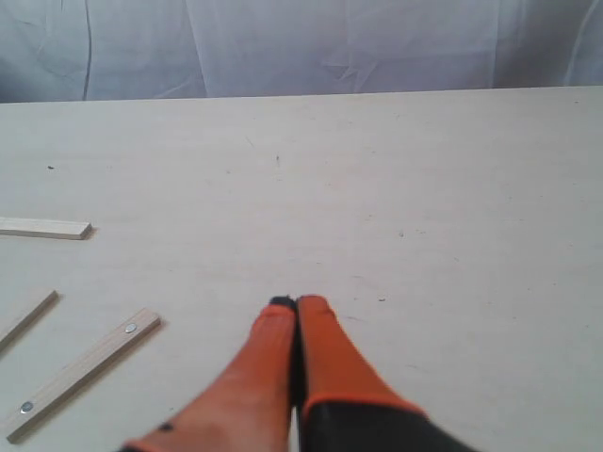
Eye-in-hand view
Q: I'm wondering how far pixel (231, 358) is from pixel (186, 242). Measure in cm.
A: 13.8
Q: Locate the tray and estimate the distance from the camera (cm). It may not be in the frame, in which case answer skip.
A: skip
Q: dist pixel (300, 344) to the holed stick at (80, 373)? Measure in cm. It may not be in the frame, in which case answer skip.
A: 27.3
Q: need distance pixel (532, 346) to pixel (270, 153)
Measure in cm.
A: 34.0
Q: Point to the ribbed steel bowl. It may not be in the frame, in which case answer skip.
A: skip
